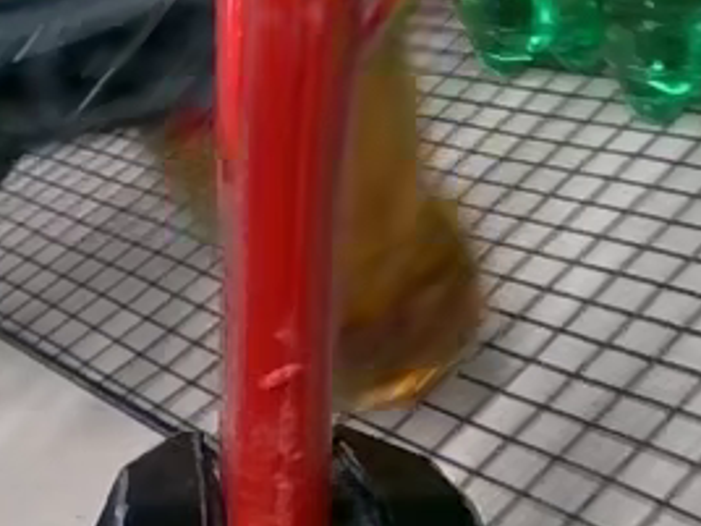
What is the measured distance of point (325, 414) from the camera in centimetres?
6.6

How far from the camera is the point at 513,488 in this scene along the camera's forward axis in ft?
0.735

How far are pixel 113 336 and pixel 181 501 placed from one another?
0.236m

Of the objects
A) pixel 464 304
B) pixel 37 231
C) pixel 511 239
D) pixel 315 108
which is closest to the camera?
pixel 315 108

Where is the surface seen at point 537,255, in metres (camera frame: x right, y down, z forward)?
(0.048, -0.001, 0.288)

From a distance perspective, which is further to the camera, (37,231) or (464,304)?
(37,231)

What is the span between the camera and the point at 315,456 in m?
0.067

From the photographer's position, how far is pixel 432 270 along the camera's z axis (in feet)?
0.722

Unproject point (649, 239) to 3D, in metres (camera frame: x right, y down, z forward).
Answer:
(0.075, -0.005, 0.283)

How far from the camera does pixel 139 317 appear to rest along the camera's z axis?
1.003 feet

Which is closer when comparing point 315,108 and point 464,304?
point 315,108

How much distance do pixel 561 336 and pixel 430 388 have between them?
3.4 centimetres

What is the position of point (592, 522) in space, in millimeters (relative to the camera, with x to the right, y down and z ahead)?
(48, 52, 214)

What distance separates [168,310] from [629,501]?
0.145 m

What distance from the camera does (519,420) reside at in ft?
0.790

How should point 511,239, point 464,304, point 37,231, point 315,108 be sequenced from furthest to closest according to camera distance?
point 37,231
point 511,239
point 464,304
point 315,108

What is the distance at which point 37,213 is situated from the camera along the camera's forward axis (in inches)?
14.78

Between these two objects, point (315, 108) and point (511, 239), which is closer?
point (315, 108)

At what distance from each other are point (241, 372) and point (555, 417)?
18.4 centimetres

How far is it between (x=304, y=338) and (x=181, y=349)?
229mm

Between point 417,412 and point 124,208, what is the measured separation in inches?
6.13

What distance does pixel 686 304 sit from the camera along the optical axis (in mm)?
260

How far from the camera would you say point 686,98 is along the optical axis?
31.1cm
